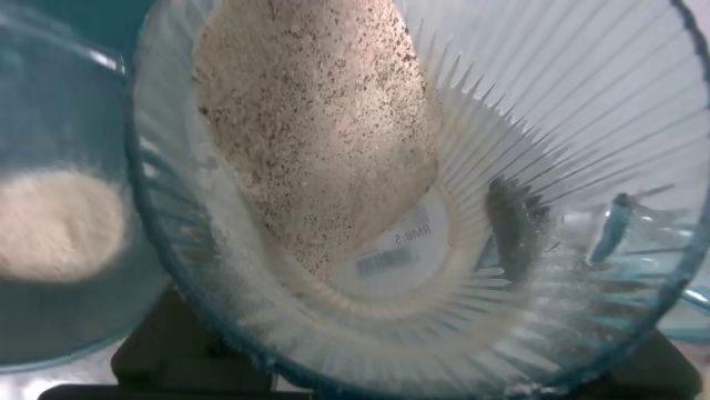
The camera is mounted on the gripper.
How far away from the viewer does point [78, 123] sit? Answer in a sentence.
Seen from the camera, point [78, 123] lies at a depth of 0.226m.
Need to know the nearer one: point [30, 293] or point [57, 18]. Answer in a sentence.
The nearer to the camera, of point [30, 293] and point [57, 18], is point [30, 293].
How far back from the lens is point [120, 85]? Answer in a sentence.
Relative to the camera, point [120, 85] sits at a depth of 0.241m.
dist point [32, 379] to point [30, 293]? Answer in a sentence.
Point [30, 293] lies at a distance from point [32, 379] of about 0.058m.
What's the depth to point [32, 379]? Answer in a sentence.
Point [32, 379] sits 0.206m from the camera.
What's the range from the camera to point [78, 261]? Answer in a sentence.
The picture puts point [78, 261] at a depth of 0.216m.
how far away is point [57, 146] from the camera in this shot
Answer in a sentence.
In camera coordinates, point [57, 146] has a depth of 0.219m.
Taking depth into account, what's the distance between point [78, 261] and point [120, 85]? Answer in a sentence.
Point [78, 261] and point [120, 85] sit about 0.118m from each other.
